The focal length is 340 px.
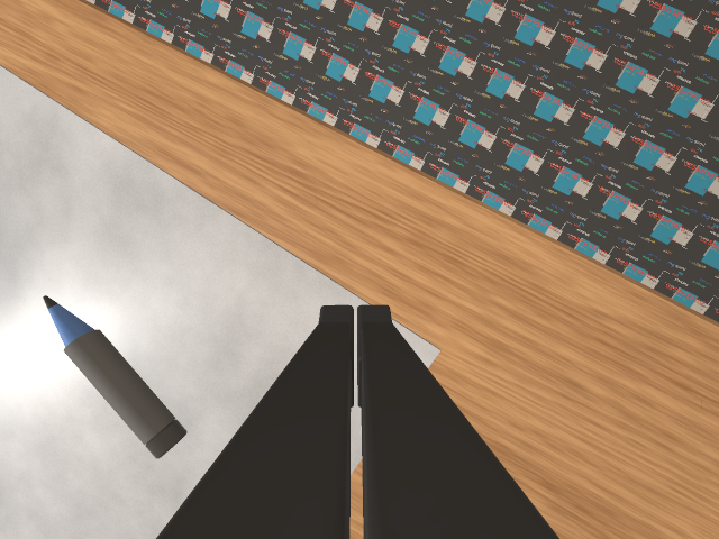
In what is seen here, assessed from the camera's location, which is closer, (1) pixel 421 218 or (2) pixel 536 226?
(1) pixel 421 218

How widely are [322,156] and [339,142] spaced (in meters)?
0.011

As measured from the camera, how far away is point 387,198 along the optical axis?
0.164 metres

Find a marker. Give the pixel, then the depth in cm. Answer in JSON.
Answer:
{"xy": [117, 382], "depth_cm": 18.3}

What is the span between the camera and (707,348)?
151 mm

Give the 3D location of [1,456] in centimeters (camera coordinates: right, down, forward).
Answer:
(-23.7, 12.4, 22.6)

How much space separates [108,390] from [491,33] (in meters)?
1.189

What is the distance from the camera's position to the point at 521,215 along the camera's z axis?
3.362 ft

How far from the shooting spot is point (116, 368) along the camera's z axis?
186 mm

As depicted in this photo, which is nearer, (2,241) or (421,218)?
(421,218)

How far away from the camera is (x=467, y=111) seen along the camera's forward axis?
100.7 centimetres

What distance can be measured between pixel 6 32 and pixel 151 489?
0.888 feet

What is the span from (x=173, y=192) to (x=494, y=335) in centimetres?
17.9

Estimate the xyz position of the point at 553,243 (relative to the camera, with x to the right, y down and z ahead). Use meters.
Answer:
(0.088, -0.012, 0.155)

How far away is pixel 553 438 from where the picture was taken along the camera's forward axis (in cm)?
16.8

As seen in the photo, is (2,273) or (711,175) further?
(711,175)

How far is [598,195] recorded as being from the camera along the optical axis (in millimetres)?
985

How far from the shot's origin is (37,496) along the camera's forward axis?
0.226 metres
